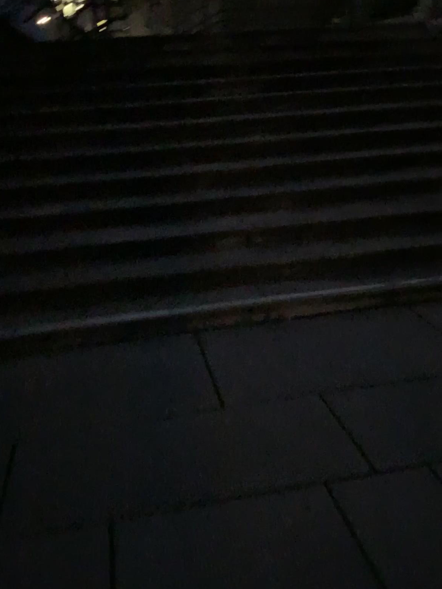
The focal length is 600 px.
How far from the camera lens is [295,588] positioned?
1678 mm

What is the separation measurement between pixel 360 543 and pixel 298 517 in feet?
0.70

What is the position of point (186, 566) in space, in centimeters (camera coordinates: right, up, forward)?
(-10, -79, 177)

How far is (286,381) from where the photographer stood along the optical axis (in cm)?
282

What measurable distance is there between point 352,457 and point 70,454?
106 centimetres

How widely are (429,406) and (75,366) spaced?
1.70m

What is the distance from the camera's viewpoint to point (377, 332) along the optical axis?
3.33m

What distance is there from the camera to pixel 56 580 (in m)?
1.74

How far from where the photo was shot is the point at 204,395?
2714mm

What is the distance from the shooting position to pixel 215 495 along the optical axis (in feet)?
6.76

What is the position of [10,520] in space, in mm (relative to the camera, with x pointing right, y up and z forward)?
(-685, -736, 1981)

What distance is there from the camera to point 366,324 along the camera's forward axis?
3455 mm

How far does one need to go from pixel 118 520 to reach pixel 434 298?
8.24ft

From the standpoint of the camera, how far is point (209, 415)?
2.55 metres

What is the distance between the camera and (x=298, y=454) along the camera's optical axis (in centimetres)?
226

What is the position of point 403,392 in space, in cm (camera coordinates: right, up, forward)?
(81, -44, 267)
